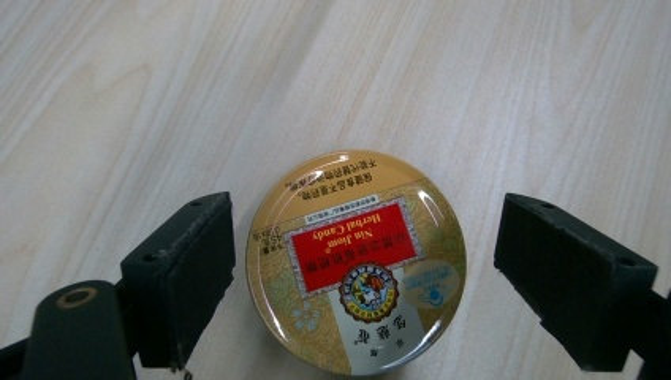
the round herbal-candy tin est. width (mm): 69
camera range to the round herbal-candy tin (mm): 109
